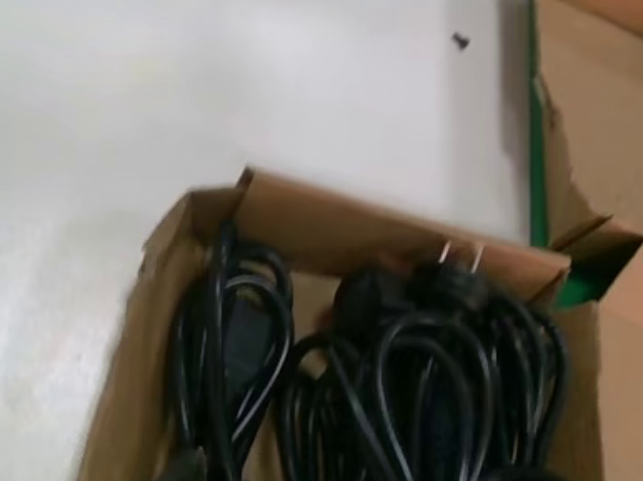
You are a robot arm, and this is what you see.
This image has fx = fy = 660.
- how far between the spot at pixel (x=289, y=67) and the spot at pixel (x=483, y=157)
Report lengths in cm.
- 13.6 centimetres
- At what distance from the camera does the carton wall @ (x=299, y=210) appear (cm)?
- 29.1 centimetres
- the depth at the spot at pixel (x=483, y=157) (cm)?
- 41.3 centimetres
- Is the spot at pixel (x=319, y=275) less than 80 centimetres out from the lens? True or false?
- true
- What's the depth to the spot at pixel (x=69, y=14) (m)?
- 0.347 metres
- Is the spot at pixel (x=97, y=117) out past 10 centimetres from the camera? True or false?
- true
